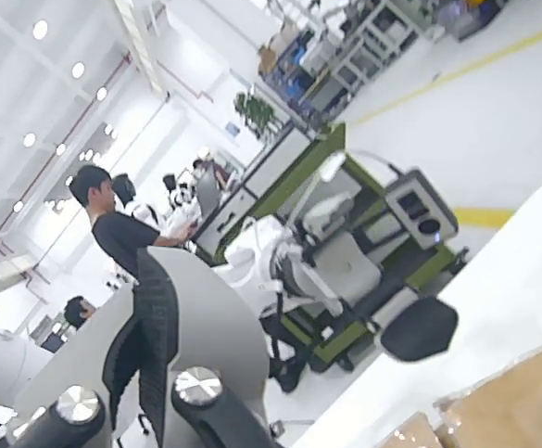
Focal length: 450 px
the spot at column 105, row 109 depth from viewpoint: 577.0 cm
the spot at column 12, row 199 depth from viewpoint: 532.1 cm
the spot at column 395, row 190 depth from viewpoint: 42.9 cm
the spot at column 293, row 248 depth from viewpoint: 41.8 cm
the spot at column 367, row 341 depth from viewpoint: 198.5 cm
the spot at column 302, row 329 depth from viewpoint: 195.3 cm
